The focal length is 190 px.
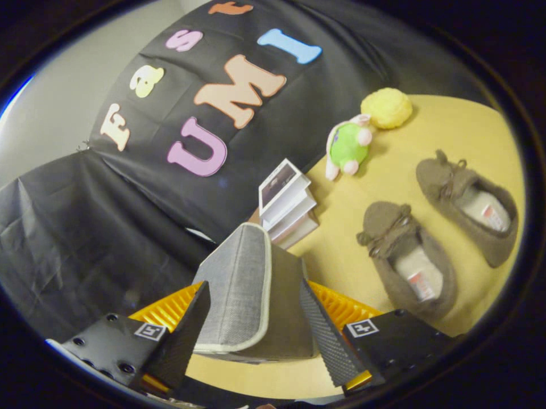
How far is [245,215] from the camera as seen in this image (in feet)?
3.50

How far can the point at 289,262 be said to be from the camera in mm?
352

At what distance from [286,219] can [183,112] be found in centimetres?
80.7

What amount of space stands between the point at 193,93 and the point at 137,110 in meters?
0.39

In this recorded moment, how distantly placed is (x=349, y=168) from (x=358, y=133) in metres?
0.11

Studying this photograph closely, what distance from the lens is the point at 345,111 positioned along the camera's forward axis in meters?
0.72

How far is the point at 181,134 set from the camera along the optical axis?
2.714 feet

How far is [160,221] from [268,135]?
79.1 centimetres

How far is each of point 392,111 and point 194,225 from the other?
1167mm

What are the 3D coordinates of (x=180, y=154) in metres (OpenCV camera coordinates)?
(-0.495, -0.319, 0.886)

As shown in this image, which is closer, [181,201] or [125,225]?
[125,225]

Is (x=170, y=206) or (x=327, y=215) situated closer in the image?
(x=327, y=215)

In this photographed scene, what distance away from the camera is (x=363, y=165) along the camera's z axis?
18.72 inches

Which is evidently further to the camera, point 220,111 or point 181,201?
point 181,201

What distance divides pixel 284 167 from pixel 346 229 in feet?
1.13

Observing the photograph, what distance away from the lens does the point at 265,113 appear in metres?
0.76

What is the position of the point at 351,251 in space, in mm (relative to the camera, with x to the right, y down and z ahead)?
(152, 102, 326)

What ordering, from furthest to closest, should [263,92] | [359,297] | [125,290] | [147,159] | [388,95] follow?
[147,159] > [263,92] > [125,290] > [388,95] > [359,297]

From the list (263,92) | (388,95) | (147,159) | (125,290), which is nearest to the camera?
(388,95)

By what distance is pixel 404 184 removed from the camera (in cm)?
31.6

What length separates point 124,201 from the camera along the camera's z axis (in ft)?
2.78

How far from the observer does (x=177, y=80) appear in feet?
2.15

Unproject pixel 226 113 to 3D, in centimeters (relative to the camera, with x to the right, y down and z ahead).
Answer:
(-21.2, -49.7, 76.8)
